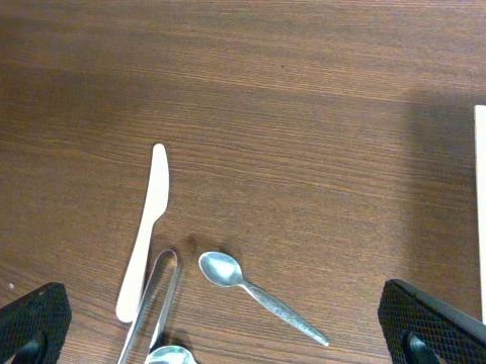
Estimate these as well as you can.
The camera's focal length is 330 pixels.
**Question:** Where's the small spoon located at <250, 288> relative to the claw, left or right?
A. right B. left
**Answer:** A

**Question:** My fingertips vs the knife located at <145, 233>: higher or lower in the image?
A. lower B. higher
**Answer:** A

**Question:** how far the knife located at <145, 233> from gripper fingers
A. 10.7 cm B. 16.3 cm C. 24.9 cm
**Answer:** C

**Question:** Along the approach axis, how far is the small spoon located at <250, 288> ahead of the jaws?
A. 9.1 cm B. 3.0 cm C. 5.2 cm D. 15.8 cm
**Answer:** D

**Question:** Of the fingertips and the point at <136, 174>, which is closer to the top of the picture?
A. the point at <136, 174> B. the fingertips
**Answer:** A

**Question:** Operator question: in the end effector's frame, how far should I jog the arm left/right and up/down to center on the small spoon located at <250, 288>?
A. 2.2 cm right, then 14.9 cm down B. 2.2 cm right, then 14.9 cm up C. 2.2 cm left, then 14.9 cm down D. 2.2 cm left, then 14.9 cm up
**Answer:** A

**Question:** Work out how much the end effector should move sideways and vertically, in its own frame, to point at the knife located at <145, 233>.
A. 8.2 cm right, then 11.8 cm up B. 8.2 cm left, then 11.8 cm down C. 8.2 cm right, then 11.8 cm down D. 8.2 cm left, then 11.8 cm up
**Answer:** B

